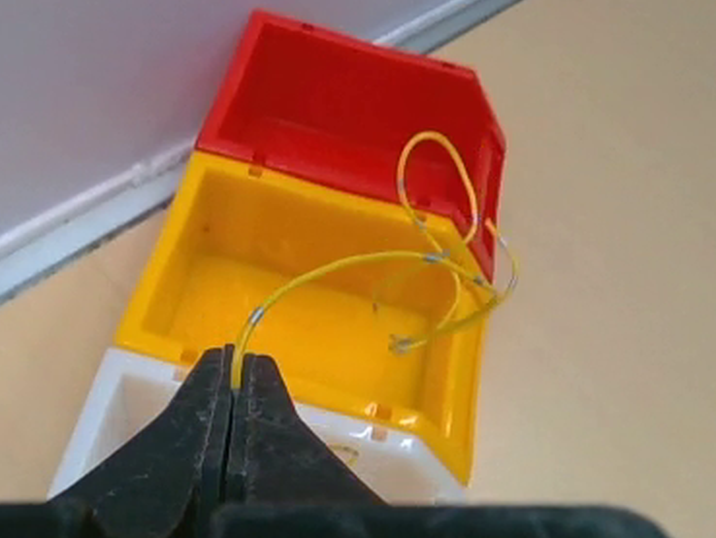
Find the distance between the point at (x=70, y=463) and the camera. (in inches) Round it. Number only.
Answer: 11
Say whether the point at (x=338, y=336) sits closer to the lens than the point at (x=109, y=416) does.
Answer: No.
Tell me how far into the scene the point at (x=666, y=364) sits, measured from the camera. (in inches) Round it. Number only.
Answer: 19
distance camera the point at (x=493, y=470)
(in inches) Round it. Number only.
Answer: 17
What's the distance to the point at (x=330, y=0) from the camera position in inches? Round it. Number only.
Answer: 20
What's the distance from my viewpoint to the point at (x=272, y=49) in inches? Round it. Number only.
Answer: 18
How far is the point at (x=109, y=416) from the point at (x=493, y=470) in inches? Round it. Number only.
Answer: 8
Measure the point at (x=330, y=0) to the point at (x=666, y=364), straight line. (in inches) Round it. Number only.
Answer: 13
